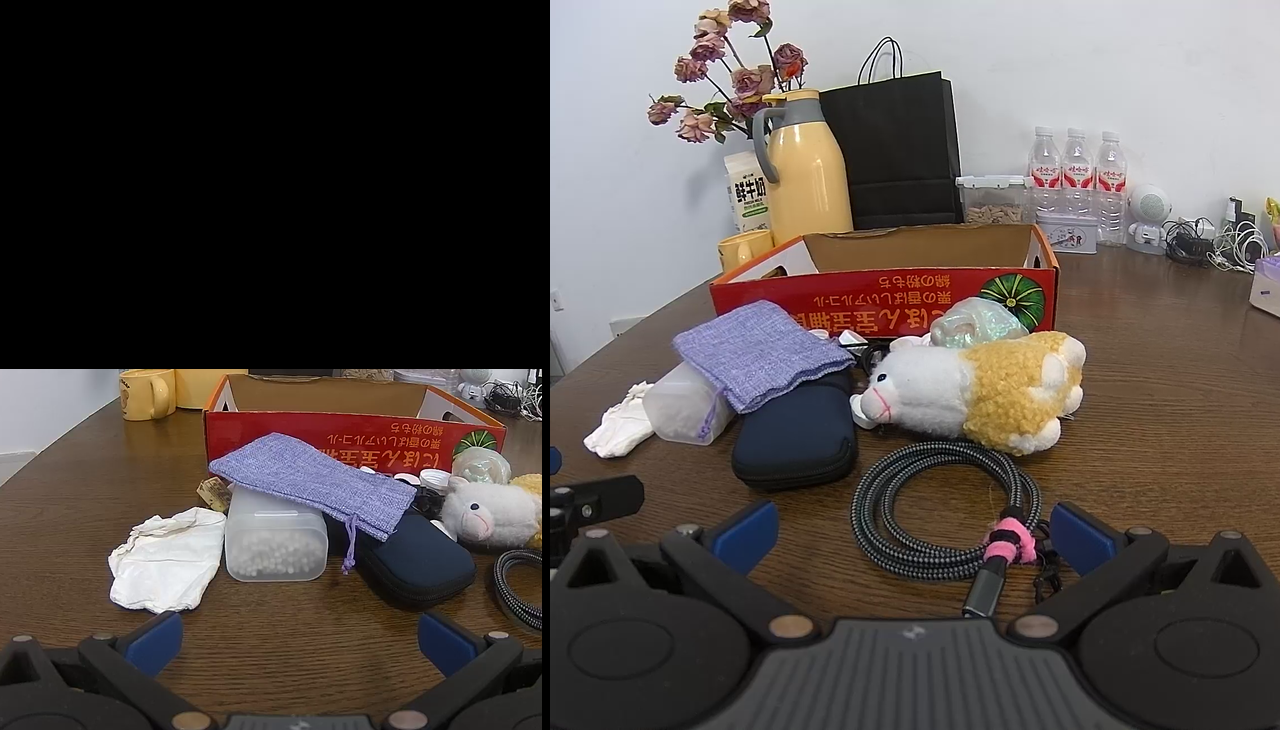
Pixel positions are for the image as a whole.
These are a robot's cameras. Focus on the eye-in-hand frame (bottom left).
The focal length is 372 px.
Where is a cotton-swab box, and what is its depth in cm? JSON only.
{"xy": [277, 546], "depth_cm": 23.1}
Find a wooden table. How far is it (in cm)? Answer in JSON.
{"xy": [56, 499], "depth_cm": 32.8}
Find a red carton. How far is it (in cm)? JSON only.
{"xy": [353, 430], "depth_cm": 35.1}
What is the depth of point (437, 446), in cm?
37.2
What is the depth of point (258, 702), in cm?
16.8
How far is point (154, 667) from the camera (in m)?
0.111
